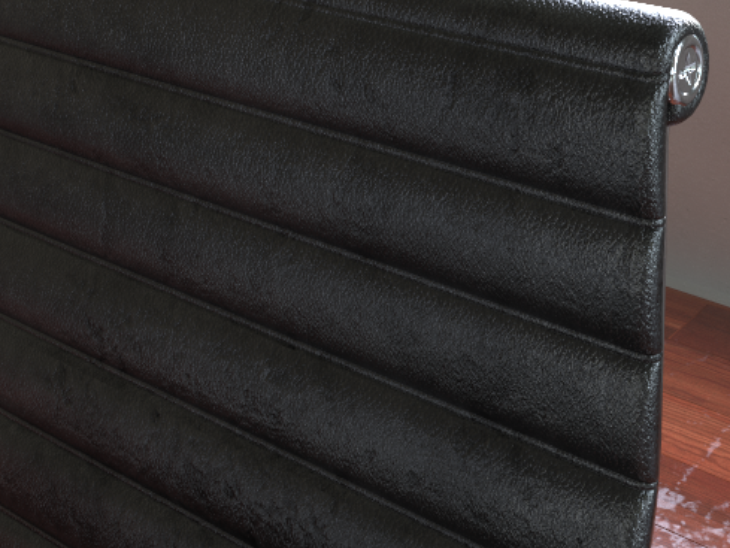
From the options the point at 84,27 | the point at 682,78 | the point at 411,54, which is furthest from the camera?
the point at 84,27

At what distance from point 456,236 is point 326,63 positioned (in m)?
0.09

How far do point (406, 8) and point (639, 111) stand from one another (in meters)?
0.11

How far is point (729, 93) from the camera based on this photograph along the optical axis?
7.22ft

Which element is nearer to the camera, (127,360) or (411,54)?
(411,54)

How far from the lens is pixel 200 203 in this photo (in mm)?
615

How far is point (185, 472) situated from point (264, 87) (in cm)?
20

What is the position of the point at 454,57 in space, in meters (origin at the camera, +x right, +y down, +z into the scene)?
(0.03, -0.08, 0.50)

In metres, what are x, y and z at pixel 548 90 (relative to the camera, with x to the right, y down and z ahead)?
(0.07, -0.07, 0.48)

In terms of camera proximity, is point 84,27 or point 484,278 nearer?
point 484,278

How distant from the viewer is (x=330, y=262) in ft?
1.88

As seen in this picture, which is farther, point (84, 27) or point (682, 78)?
point (84, 27)

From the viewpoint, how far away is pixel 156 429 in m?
0.65

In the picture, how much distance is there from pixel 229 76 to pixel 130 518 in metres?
0.24

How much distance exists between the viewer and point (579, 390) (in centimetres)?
51

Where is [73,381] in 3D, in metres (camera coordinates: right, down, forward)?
(-0.15, 0.06, 0.69)

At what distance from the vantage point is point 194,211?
62cm

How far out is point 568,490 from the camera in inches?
20.6

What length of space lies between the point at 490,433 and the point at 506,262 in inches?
3.1

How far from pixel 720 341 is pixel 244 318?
1704 mm

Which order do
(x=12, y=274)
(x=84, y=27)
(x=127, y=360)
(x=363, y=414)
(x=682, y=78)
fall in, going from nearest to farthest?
(x=682, y=78) < (x=363, y=414) < (x=84, y=27) < (x=127, y=360) < (x=12, y=274)

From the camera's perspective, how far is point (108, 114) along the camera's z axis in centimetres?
63

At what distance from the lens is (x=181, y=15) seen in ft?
1.90
